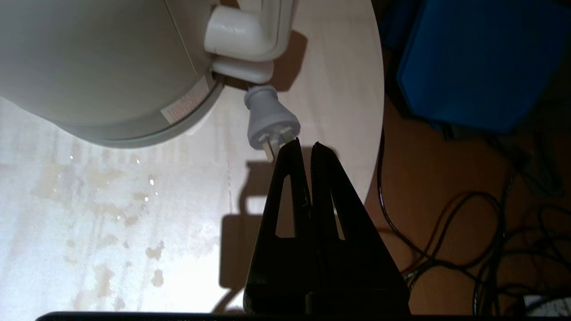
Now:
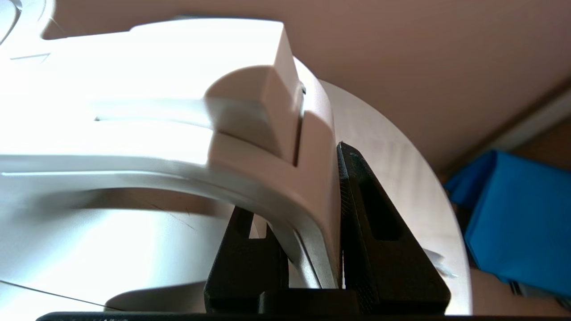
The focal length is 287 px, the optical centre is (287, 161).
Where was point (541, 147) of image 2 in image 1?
out of view
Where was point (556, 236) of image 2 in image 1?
[495, 68]
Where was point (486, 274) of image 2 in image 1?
[417, 123]
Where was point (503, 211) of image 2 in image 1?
[442, 38]
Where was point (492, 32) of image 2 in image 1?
out of view
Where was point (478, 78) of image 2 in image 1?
out of view
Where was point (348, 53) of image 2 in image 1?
out of view
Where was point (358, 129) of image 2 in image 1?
out of view
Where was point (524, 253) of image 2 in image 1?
[460, 90]
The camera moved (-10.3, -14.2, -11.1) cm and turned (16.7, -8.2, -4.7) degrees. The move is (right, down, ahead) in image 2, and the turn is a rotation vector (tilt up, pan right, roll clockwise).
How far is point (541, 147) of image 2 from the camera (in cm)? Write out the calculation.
Same point in image 1: out of view, so can't triangulate
Depth by eye ≈ 60.3 cm
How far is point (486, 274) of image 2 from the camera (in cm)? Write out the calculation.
Same point in image 1: (417, 123)
Lens distortion: small
Corrected for the turn = (417, 123) rotated by (-16.7, 8.2, 4.7) degrees = (472, 221)
Disparity in y = 221 − 274 = -53 px
Pixels from centre = 221 − 161 = 60 px
Depth = (focal length × move down − pixels from centre × move ahead) ÷ disparity = (287 × (-14.2) − 60 × (-11.1)) ÷ (-53) = (-4075.4 − (-666)) ÷ (-53) = -3409.4 ÷ (-53) = 64.3 cm
